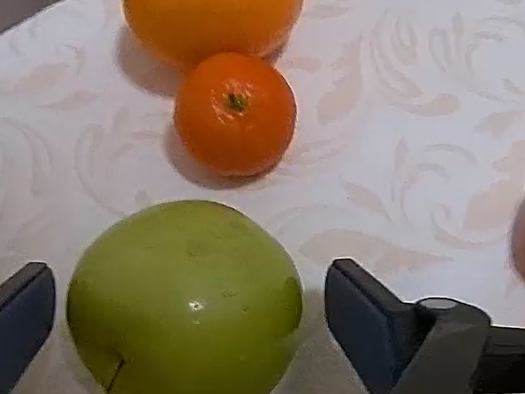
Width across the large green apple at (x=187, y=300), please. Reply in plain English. Around 5.0 centimeters across.
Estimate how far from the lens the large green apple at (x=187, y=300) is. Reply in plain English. I'd say 12.6 centimeters.
